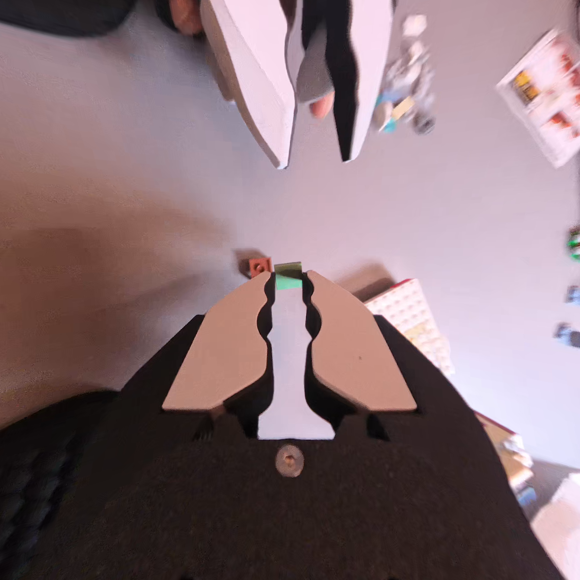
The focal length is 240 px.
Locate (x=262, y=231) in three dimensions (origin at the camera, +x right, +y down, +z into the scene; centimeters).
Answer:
(-2.1, -4.4, 18.5)

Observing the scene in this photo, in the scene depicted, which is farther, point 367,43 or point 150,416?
point 367,43

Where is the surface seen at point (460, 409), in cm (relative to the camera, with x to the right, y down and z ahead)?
(4.4, 3.1, 6.3)

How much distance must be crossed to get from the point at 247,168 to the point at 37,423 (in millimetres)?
217

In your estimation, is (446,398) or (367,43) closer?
(446,398)

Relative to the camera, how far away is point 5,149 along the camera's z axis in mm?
156

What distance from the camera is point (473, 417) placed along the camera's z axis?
61 millimetres

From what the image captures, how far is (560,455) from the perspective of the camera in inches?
9.31

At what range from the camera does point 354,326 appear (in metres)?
0.09

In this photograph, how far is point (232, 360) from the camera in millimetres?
76

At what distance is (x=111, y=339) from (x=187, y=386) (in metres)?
0.14

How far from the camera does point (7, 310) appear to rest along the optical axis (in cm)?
15.8

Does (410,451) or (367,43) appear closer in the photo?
(410,451)

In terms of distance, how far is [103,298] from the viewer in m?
0.17

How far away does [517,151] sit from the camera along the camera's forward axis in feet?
0.73

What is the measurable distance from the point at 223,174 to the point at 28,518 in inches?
9.82

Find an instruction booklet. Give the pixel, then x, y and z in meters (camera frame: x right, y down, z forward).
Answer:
(549,94), at (0.239, -0.181, 0.225)

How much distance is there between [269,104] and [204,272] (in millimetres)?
118
